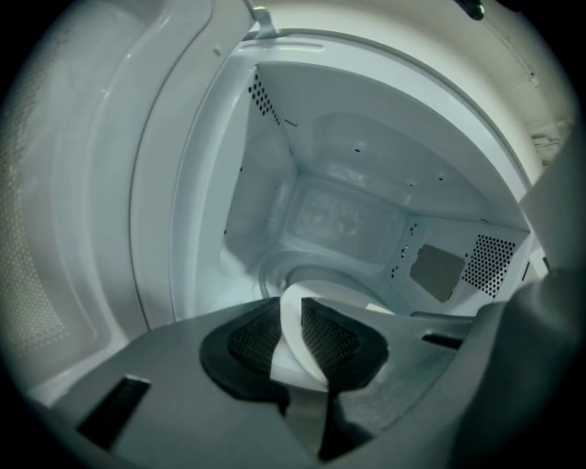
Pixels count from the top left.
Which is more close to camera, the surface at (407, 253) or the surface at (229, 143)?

the surface at (229, 143)

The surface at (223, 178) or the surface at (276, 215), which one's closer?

the surface at (223, 178)

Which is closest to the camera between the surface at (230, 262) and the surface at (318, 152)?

the surface at (230, 262)

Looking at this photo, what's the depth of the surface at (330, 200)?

around 0.302 m

